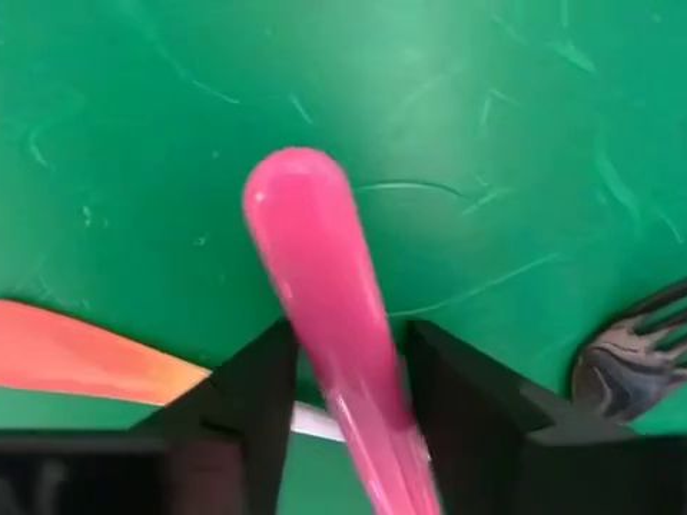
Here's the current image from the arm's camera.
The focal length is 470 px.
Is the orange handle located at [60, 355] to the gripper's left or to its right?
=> Left.
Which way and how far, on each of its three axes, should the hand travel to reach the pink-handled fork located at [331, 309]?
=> 0.7 centimetres left; 1.6 centimetres up; 1.7 centimetres back.
